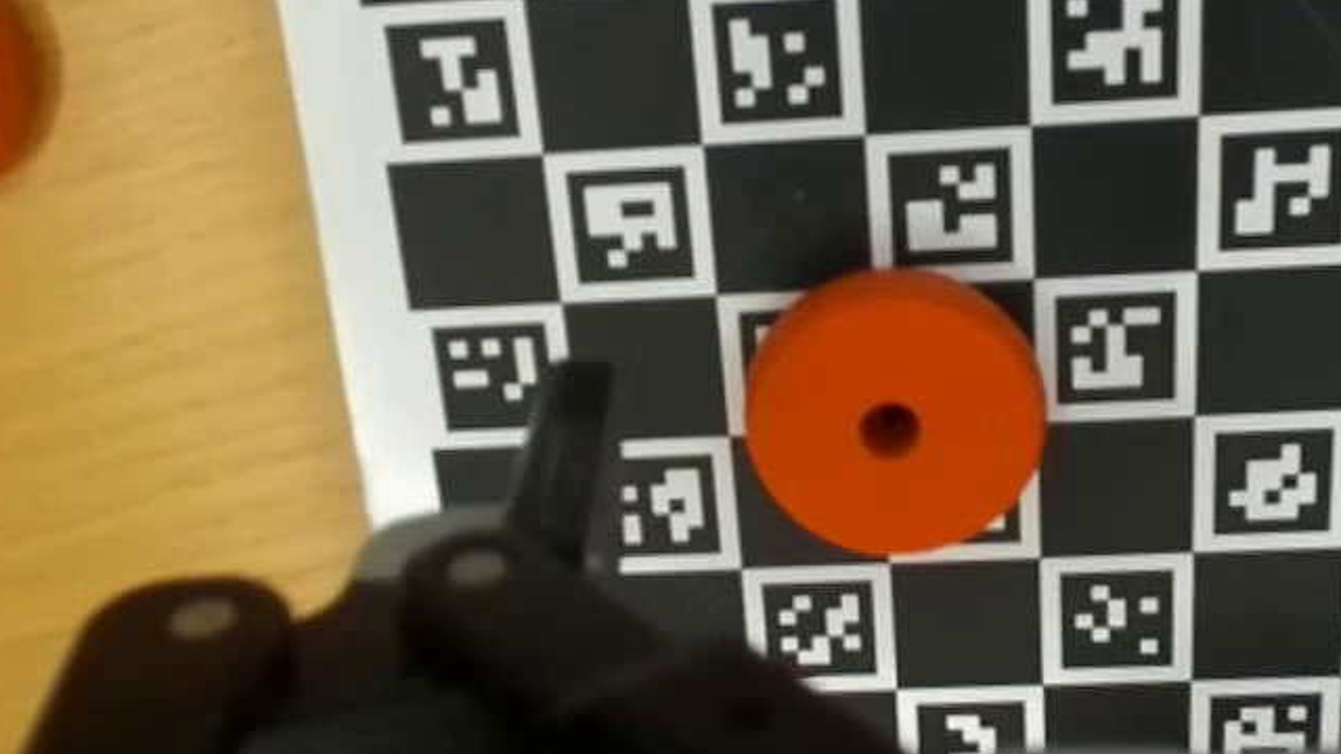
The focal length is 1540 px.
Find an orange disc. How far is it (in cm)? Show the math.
Position in the image: (895, 375)
Opposite edges: (744, 412), (1046, 412)
Size in the image = 1046 - 744 = 302 px
Real size ≈ 3.7 cm
Depth = focal length * real size / size in the image = 1540 * 3.7 / 302 = 18.9 cm
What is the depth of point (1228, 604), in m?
0.206
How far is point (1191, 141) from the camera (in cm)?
18.6
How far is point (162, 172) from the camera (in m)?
0.216
